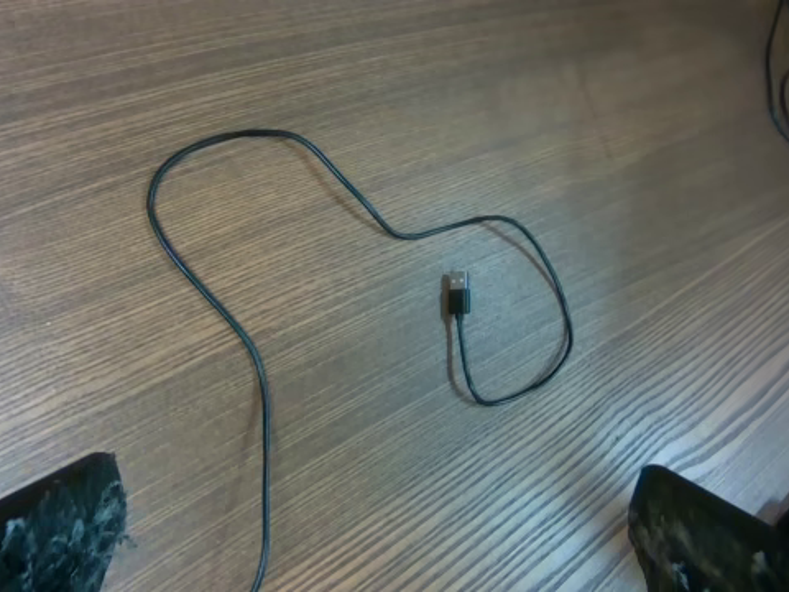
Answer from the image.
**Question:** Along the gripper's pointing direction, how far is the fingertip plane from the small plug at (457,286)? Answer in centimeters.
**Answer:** About 26.1 centimeters.

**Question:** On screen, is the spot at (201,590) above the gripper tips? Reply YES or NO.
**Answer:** NO.

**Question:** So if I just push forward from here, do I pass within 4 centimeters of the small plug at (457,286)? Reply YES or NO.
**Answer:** NO.

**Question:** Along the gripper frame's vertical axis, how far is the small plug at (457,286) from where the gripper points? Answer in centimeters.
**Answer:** Down: 8.2 centimeters.

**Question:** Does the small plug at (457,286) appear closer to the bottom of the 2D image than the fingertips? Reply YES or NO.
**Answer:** NO.

